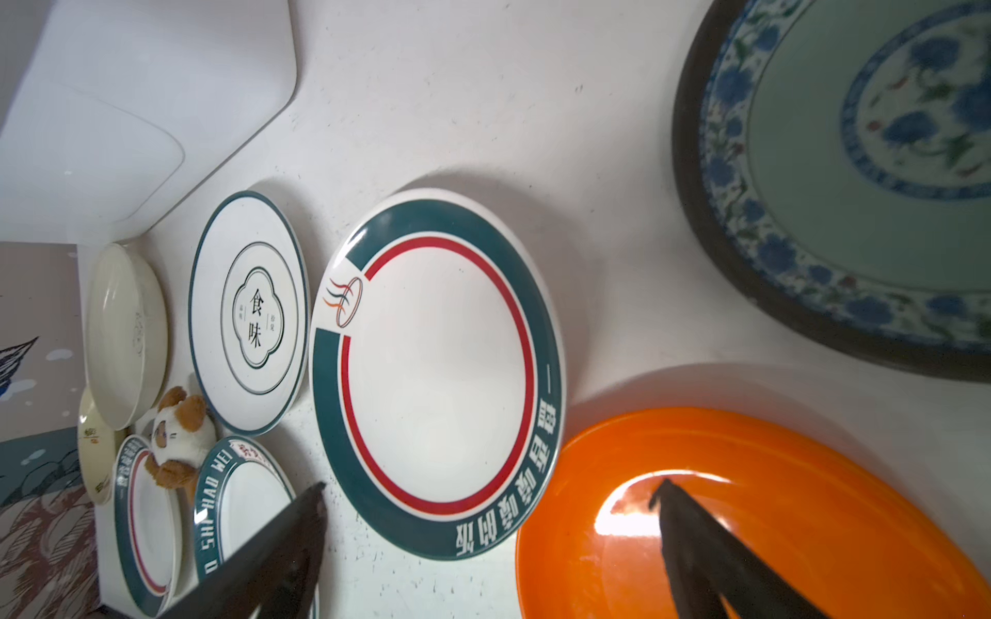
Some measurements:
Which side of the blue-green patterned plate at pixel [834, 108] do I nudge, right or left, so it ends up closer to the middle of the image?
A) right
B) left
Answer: A
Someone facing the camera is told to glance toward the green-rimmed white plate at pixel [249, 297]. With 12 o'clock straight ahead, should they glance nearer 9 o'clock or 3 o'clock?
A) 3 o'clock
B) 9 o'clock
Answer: A
